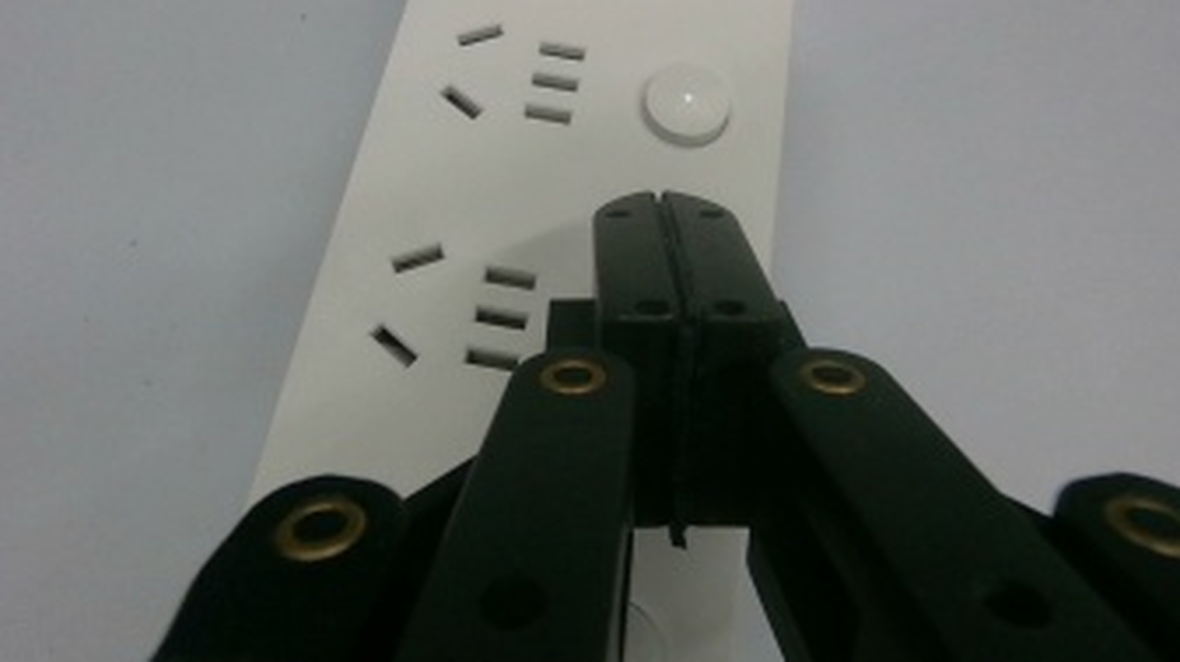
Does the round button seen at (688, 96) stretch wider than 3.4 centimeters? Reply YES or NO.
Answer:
NO
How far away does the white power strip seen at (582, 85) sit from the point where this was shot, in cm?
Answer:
About 12.9 centimeters.
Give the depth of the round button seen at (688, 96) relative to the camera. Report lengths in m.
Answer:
Estimated at 0.128 meters.
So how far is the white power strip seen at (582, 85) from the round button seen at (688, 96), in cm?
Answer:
Close to 1.8 centimeters.
